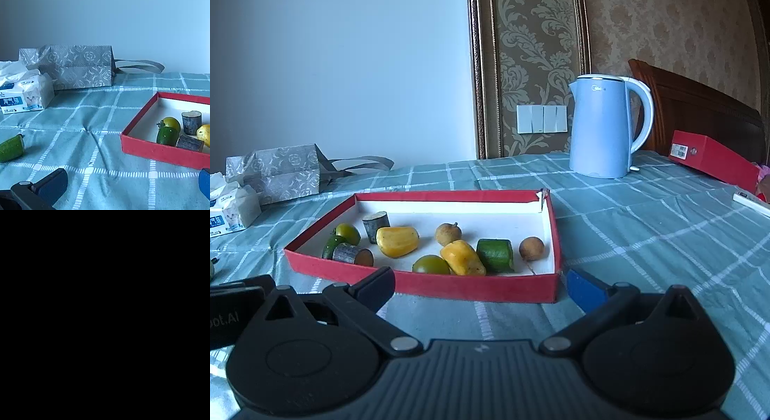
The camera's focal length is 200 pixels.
Query: i need the depth for the red tray at x=190, y=156
(Unit: cm) No need to be exact.
Result: 25 cm
Query: How far from the camera would you say the tissue pack at x=23, y=96 is in cm? No need to be exact.
Result: 48 cm
Query: Please report the distance between the lens and the grey gift bag at x=79, y=66. (Unit: cm) No need to be exact.
Result: 59 cm
Query: Which would the camera see as farther away: the spot at pixel x=64, y=65 or the spot at pixel x=22, y=156?
Result: the spot at pixel x=64, y=65
Query: How far off is the spot at pixel x=5, y=42 from the tissue pack at x=23, y=96 in cm? No need to be exact.
Result: 61 cm
Query: farther from camera: the spot at pixel x=52, y=149 or the spot at pixel x=207, y=51?
Result: the spot at pixel x=207, y=51
Query: How far does the camera sit from the spot at pixel x=96, y=190 in cm? No need to be exact.
Result: 25 cm
